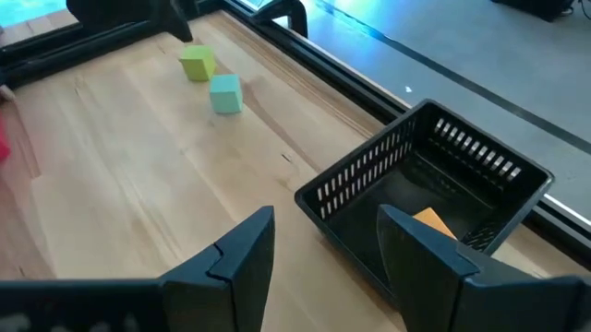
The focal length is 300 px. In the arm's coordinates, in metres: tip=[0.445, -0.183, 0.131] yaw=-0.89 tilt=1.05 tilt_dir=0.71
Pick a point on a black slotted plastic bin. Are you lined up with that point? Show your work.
Black slotted plastic bin: pixel (431, 164)
Going straight down, the gripper lands at: (327, 312)
Error right in the picture ~ 0.107 m
Error up in the picture ~ 0.131 m
Picture right, in the arm's axes = (cos(yaw), sin(yaw)) = (cos(-0.89), sin(-0.89)) = (0.629, -0.777)
Picture up, in the arm's axes = (-sin(yaw), cos(yaw)) = (0.777, 0.629)
Move = error right * picture right + error up * picture up = 0.107 * (0.629, -0.777) + 0.131 * (0.777, 0.629) = (0.169, -0.001) m
New position = tip + move = (0.445, -0.183) + (0.169, -0.001) = (0.614, -0.184) m
Length of the move = sqrt(0.169**2 + (-0.001)**2) = 0.169 m
Lined up (within 0.02 m)? 0.169 >= 0.02, so no
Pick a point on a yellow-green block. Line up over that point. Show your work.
Yellow-green block: pixel (198, 60)
Going straight down, the gripper lands at: (327, 312)
Error right in the picture ~ -0.142 m
Error up in the picture ~ 0.274 m
Picture right, in the arm's axes = (cos(yaw), sin(yaw)) = (cos(-0.89), sin(-0.89)) = (0.629, -0.777)
Picture up, in the arm's axes = (-sin(yaw), cos(yaw)) = (0.777, 0.629)
Move = error right * picture right + error up * picture up = -0.142 * (0.629, -0.777) + 0.274 * (0.777, 0.629) = (0.124, 0.283) m
New position = tip + move = (0.445, -0.183) + (0.124, 0.283) = (0.569, 0.100) m
Length of the move = sqrt(0.124**2 + 0.283**2) = 0.309 m
Lined up before moving (within 0.02 m)? 0.309 >= 0.02, so no
